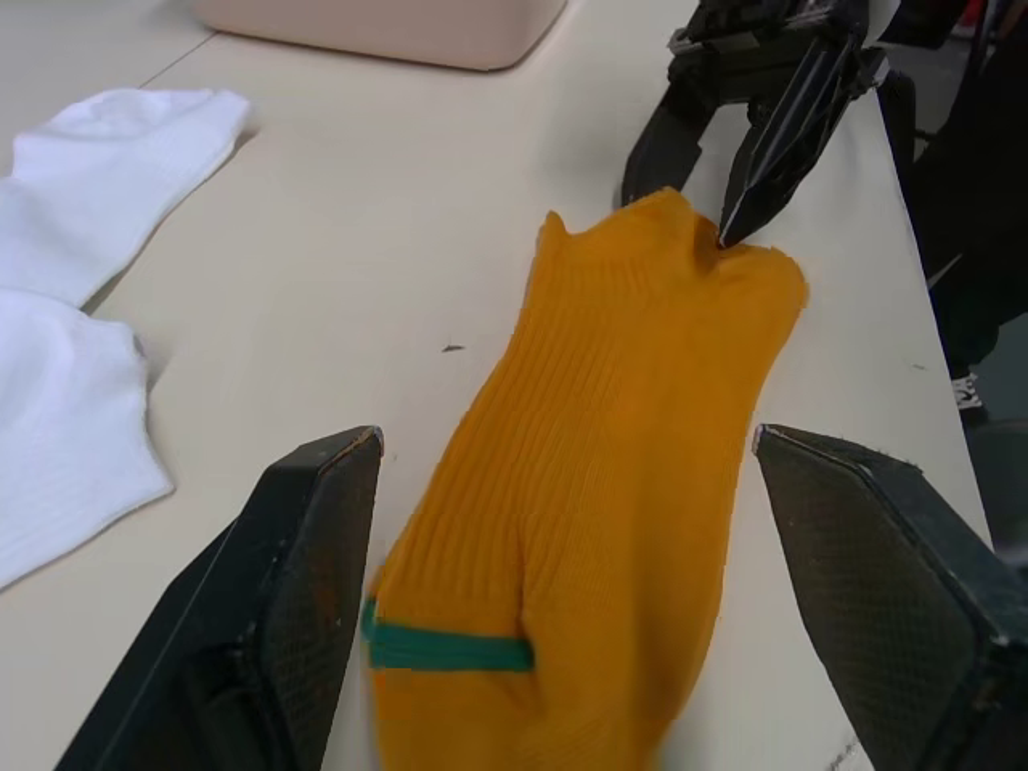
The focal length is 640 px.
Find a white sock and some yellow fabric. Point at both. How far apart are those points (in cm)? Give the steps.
White sock: at (81, 466), depth ≈ 17.7 cm
Yellow fabric: at (569, 526), depth ≈ 15.7 cm
Difference in the image plane ≈ 13.7 cm
Depth difference = 17.7 - 15.7 = 2.0 cm
Total distance = √(difference in the image plane² + depth difference²) = √(13.7² + 2.0²) = 13.8 cm
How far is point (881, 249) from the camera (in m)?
0.244
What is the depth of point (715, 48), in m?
0.245
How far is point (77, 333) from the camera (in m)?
0.198
